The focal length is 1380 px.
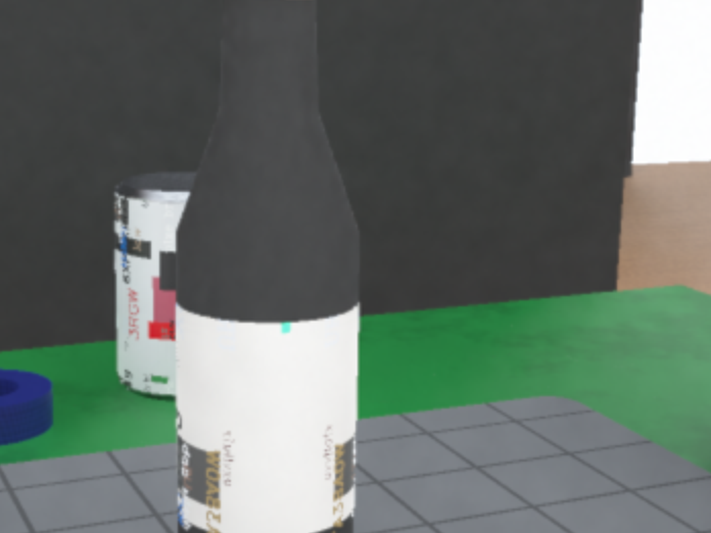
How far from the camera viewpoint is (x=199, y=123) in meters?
0.924

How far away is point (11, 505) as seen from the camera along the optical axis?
57.9 cm

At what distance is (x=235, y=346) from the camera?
432 mm

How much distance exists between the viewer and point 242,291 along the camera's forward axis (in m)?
0.428

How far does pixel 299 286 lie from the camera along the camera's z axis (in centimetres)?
43.0

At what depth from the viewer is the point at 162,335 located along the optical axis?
70.9 centimetres
